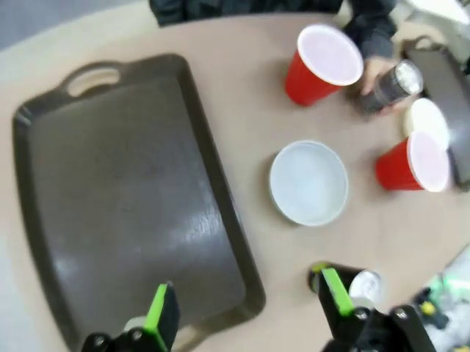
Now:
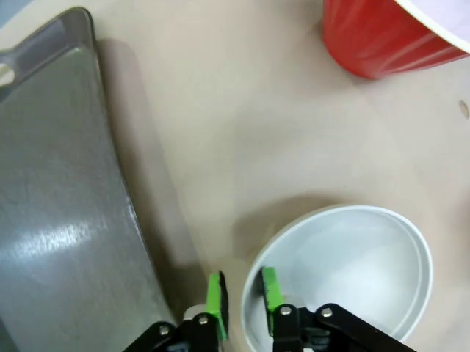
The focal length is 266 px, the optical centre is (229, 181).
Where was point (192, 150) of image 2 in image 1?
[214, 123]
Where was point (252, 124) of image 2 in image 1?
[238, 113]
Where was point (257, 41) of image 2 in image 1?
[237, 81]
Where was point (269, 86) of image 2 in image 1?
[243, 99]
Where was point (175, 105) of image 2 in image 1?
[206, 104]
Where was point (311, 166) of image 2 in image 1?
[262, 130]
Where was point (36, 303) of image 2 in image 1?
[106, 222]
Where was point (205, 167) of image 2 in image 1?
[219, 130]
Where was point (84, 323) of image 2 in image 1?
[146, 228]
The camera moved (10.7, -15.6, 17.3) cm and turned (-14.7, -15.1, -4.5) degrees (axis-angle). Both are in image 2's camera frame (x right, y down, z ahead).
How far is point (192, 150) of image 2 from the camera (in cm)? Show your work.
In image 1: (214, 123)
Lens distortion: small
With the camera's turn undone = (214, 123) rotated by (14.7, 15.1, 4.5) degrees = (295, 45)
Shift in y = 45 − 150 = -105 px
Pixels from centre = 45 − 181 = -136 px
Depth = (focal length × move down − pixels from centre × move ahead) ÷ shift = (266 × (-15.6) − (-136) × 17.3) ÷ (-105) = (-4149.6 − (-2352.8)) ÷ (-105) = -1796.8 ÷ (-105) = 17.1 cm
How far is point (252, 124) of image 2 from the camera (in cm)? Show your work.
In image 1: (238, 113)
Lens distortion: small
With the camera's turn undone = (238, 113) rotated by (14.7, 15.1, 4.5) degrees = (325, 31)
Shift in y = 31 − 124 = -93 px
Pixels from centre = 31 − 181 = -150 px
Depth = (focal length × move down − pixels from centre × move ahead) ÷ shift = (266 × (-15.6) − (-150) × 17.3) ÷ (-93) = (-4149.6 − (-2595)) ÷ (-93) = -1554.6 ÷ (-93) = 16.7 cm
